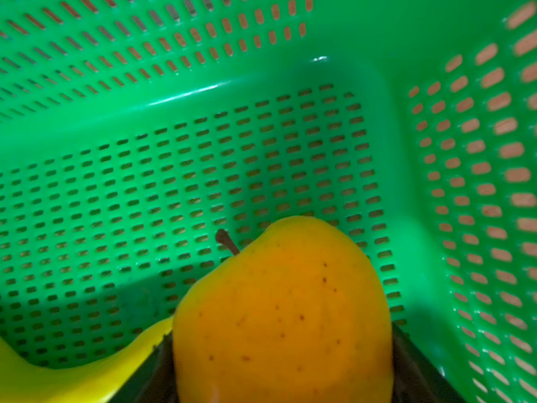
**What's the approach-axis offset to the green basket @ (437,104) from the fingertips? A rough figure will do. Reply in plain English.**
Counting only the direction the gripper points, the green basket @ (437,104) is ahead of the jaw tips by 2 inches.

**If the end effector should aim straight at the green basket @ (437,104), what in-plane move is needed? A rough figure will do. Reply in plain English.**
In its own frame, the gripper should go toward the green basket @ (437,104) by 2 inches to the right and 3 inches up.

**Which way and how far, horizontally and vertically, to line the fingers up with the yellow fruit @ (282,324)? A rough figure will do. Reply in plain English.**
To center the yellow fruit @ (282,324) on the tool axis, the gripper moves 0 inches to the left and 1 inch up.

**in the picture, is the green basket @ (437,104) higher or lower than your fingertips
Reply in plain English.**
In the picture, the green basket @ (437,104) appears higher than the fingertips.

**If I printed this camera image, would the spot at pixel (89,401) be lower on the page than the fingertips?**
Yes.

